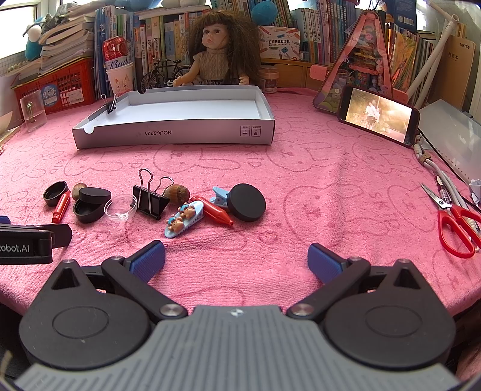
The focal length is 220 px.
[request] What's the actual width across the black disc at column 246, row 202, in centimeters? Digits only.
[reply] 3.3
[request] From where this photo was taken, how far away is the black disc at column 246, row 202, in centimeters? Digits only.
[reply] 18.3
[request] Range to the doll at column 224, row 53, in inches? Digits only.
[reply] 17.9
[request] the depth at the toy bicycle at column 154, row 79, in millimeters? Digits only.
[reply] 549
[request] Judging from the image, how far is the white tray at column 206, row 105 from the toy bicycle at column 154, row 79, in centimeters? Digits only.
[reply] 25.6
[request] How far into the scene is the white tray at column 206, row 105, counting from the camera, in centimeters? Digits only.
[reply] 42.8
